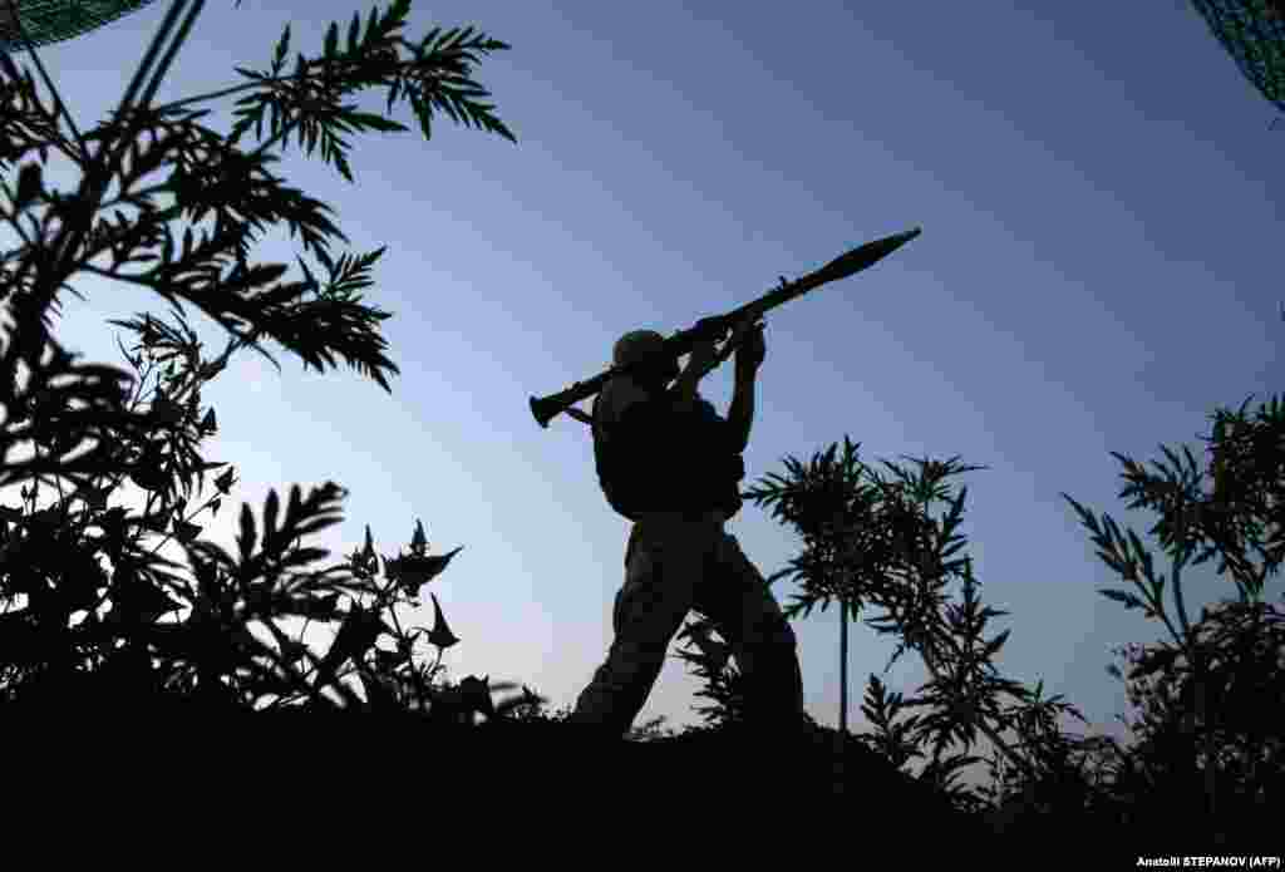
The estimated depth of the silhouetted soldier @ (683, 532) from the camera is 10.0 feet.
The distance from the camera to the soldier's trousers @ (661, 607) comes out to 9.7 feet.
The range from the camera to the rocket-propelled grenade launcher @ (728, 320) is 11.6 feet.
